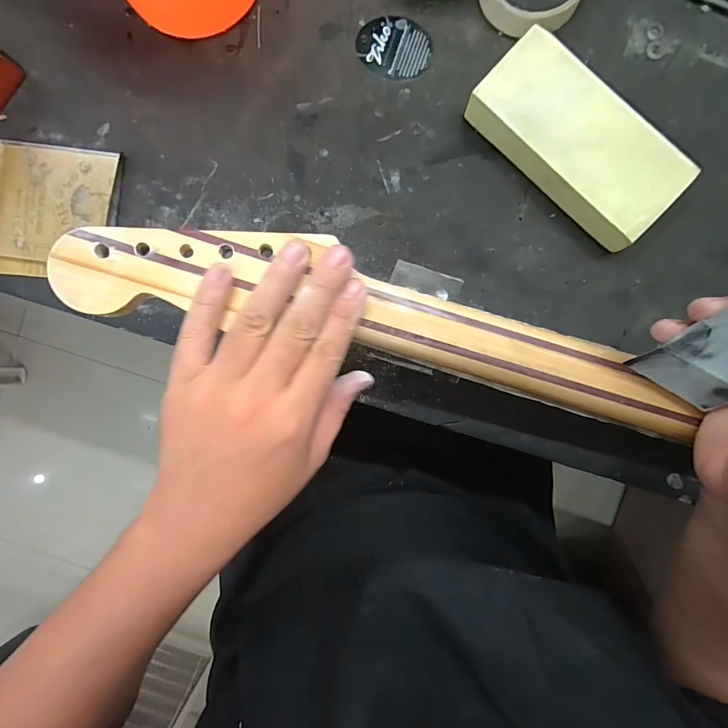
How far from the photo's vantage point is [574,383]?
24.8 centimetres

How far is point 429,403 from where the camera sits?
31.9cm

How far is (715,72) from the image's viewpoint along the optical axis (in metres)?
0.304

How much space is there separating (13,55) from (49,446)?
53.25 inches

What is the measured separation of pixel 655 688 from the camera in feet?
0.686

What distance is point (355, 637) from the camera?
0.738ft

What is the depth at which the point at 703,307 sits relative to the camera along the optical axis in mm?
196

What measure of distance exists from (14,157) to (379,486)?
483 millimetres

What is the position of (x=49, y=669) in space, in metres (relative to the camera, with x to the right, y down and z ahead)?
(-0.194, 0.188, 0.226)

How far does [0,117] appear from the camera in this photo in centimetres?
33.2

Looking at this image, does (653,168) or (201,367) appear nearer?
(201,367)

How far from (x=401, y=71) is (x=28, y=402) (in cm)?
145.2

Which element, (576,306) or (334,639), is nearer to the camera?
(334,639)

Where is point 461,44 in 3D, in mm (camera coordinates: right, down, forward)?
(83, -273, 314)

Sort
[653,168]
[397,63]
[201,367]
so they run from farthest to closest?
[397,63]
[653,168]
[201,367]

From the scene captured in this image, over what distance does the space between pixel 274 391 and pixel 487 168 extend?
0.858 feet

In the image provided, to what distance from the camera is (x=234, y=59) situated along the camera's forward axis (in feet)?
1.058

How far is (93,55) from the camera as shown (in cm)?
32.8

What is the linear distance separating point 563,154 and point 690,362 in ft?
0.579

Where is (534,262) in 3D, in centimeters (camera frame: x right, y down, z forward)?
(14.5, -8.6, 31.2)

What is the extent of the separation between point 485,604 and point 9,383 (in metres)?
1.436

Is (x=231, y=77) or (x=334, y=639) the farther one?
(x=231, y=77)

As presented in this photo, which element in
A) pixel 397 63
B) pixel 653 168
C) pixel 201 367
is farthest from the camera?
pixel 397 63
